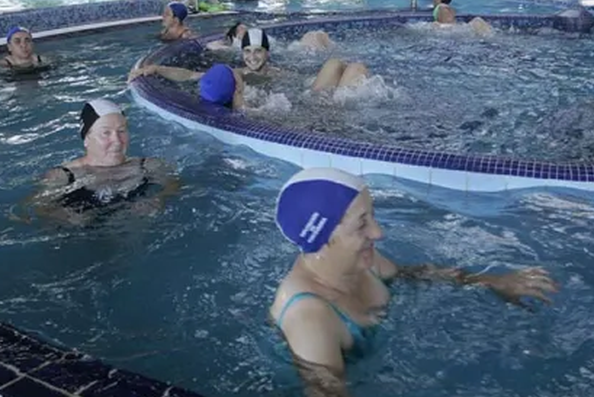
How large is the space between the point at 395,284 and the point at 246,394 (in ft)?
2.36

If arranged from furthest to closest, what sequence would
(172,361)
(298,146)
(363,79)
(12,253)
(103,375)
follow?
(363,79)
(298,146)
(12,253)
(172,361)
(103,375)

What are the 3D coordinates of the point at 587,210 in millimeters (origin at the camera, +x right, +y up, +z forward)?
(1459, -57, 3641)

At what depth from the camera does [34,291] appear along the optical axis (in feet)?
9.88

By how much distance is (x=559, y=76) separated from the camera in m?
6.87

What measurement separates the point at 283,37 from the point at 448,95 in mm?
3592

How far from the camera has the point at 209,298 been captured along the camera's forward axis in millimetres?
2967

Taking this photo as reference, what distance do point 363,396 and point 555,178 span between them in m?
2.06

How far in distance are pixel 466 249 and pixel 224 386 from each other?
144cm

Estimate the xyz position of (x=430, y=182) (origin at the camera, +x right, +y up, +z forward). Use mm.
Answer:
(742, 90, 4029)

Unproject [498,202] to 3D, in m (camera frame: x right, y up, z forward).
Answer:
(1.06, -0.02, 3.80)

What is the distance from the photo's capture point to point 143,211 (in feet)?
12.1

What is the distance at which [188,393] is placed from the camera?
6.80 feet

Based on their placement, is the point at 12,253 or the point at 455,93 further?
the point at 455,93

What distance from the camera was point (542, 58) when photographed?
302 inches

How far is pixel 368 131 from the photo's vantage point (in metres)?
5.14

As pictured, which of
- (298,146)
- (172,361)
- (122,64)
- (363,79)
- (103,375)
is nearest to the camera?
(103,375)

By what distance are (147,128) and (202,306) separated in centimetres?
270

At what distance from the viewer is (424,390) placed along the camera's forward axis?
2.35 metres

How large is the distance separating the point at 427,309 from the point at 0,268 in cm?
185

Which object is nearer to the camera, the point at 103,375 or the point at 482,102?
the point at 103,375

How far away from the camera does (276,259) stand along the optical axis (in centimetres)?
328

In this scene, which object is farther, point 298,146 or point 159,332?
point 298,146
